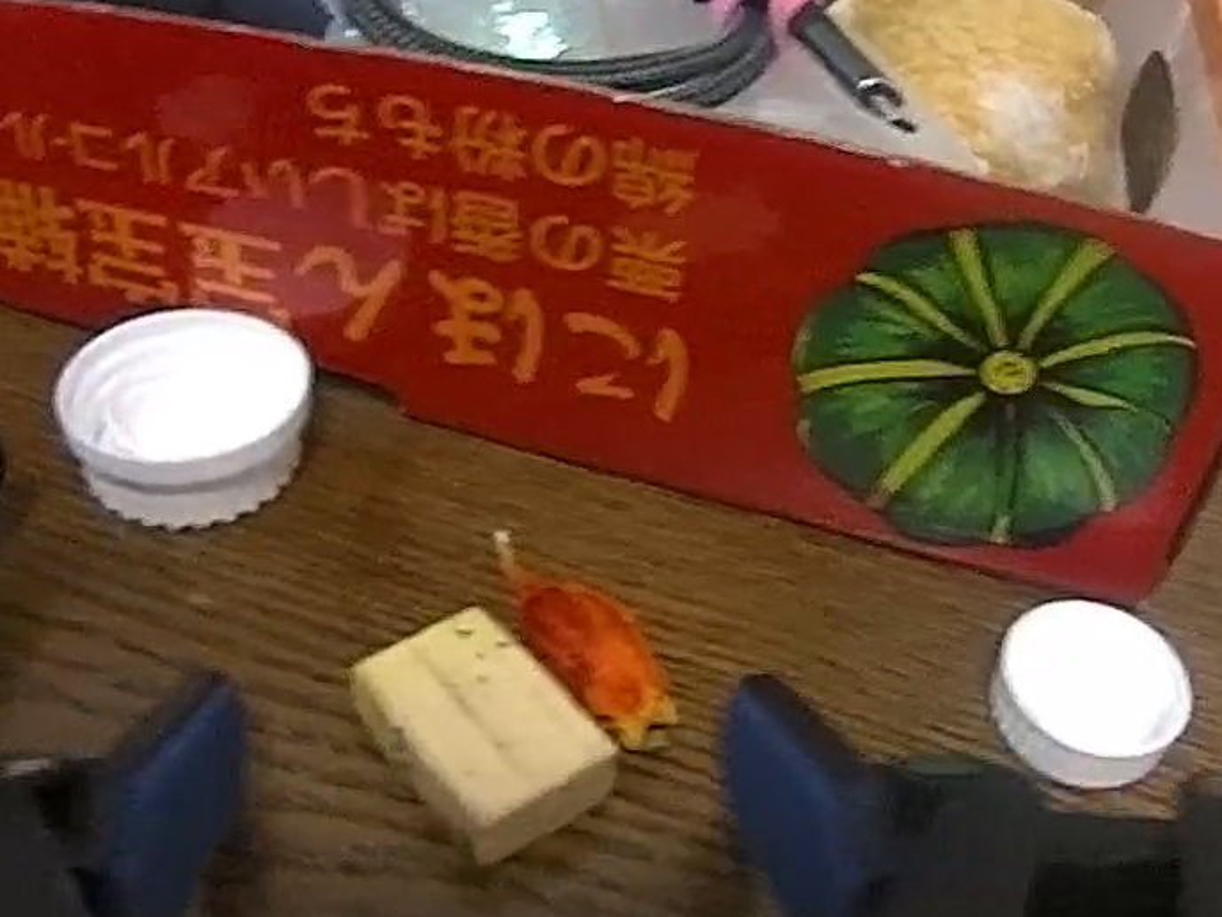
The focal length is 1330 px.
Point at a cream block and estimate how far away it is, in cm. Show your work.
Location: (484, 731)
Opposite edges: (405, 636), (563, 826)
Span in the image = √((563 - 405)² + (826 - 636)²) = 247 px
Physical span ≈ 3.3 cm
Depth = focal length · physical span / span in the image = 1330 · 3.3 / 247 = 17.8 cm
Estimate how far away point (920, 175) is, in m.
0.166
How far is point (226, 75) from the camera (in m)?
0.197
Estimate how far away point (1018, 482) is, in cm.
19.0
